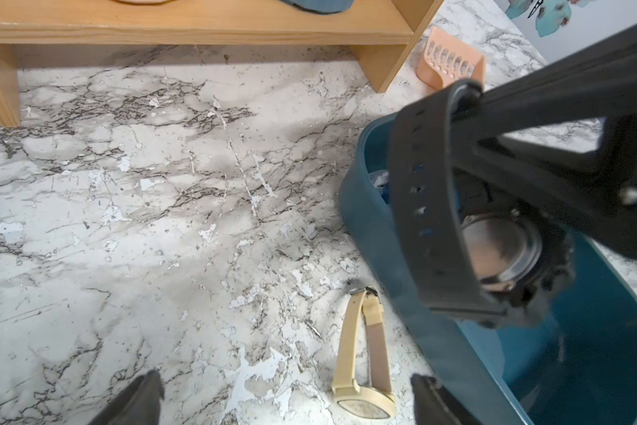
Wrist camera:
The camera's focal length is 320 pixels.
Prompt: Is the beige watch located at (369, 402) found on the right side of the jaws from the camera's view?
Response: Yes.

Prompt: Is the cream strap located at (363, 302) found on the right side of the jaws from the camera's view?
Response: Yes.

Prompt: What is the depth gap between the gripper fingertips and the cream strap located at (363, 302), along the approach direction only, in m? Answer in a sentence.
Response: The forward distance from the fingertips along the tool axis to the cream strap located at (363, 302) is 0.126 metres.

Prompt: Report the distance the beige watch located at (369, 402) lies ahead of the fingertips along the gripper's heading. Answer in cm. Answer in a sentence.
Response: The beige watch located at (369, 402) lies ahead of the gripper tips, along the gripper axis, by 5.8 centimetres.

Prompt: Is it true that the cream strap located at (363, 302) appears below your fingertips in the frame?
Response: No.

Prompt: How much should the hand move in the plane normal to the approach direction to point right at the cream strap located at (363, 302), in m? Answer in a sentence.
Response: The sideways and vertical offset from the gripper's axis to the cream strap located at (363, 302) is 0.061 metres to the right and 0.082 metres down.

